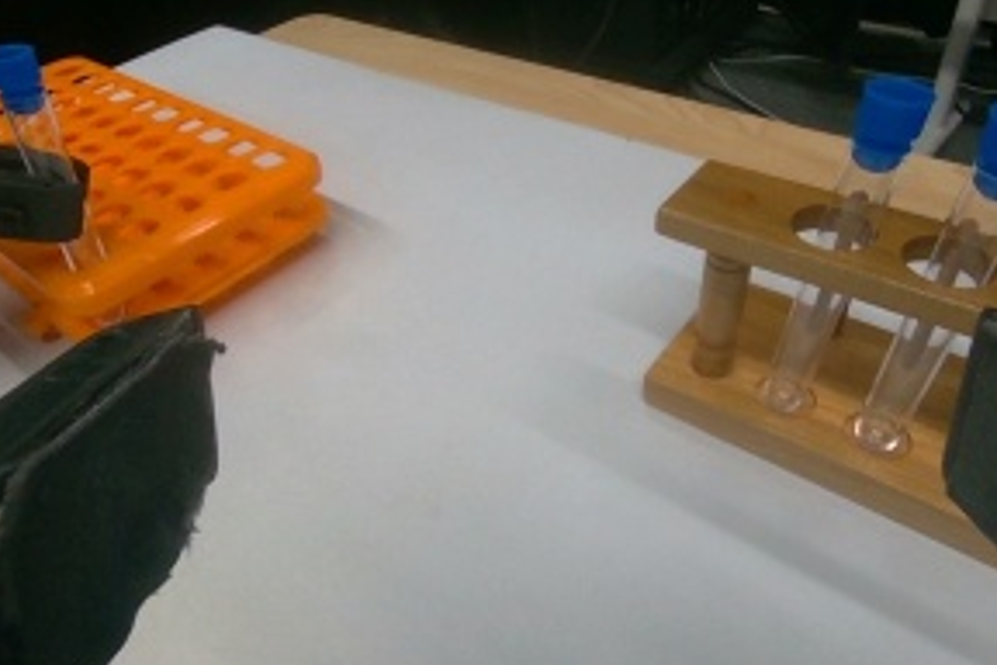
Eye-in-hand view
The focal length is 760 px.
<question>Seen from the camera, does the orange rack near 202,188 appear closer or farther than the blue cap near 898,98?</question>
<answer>farther</answer>
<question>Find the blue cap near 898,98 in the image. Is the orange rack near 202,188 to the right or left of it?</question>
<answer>left</answer>
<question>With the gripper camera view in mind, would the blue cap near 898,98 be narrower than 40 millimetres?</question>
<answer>yes</answer>
